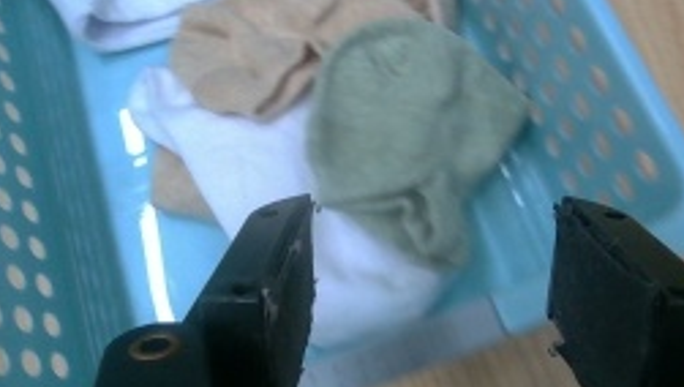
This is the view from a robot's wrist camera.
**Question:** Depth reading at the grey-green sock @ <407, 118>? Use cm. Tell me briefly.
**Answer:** The grey-green sock @ <407, 118> is at a depth of 20.6 cm.

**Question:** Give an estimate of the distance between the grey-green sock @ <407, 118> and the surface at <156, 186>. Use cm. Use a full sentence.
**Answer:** The grey-green sock @ <407, 118> and the surface at <156, 186> are 10.4 cm apart.

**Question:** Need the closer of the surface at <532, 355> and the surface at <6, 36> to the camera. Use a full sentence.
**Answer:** Looking at the surface at <532, 355> and the surface at <6, 36>, what sits nearer the lens is the surface at <532, 355>.

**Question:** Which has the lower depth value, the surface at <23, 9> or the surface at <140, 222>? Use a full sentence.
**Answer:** When the surface at <23, 9> and the surface at <140, 222> are compared by distance to the camera, the closer is the surface at <140, 222>.

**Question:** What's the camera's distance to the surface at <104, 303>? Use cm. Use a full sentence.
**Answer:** From the viewpoint of this photo, the surface at <104, 303> is 23.4 cm away.

